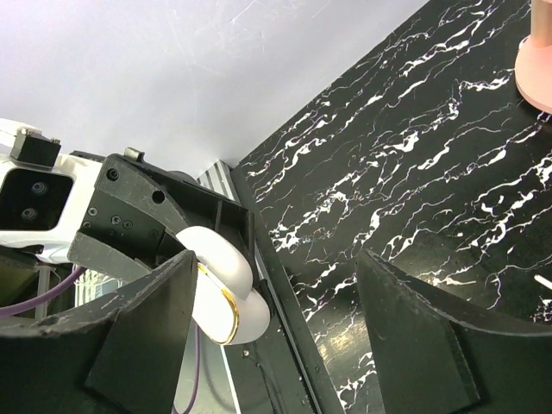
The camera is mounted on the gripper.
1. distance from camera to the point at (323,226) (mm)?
579 millimetres
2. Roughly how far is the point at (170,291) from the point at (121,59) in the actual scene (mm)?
596 millimetres
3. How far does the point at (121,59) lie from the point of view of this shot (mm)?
577 millimetres
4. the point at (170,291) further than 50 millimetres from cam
yes
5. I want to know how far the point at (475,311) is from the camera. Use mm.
78 millimetres
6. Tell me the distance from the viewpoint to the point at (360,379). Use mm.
453 millimetres
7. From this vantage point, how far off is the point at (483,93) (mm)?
507 millimetres
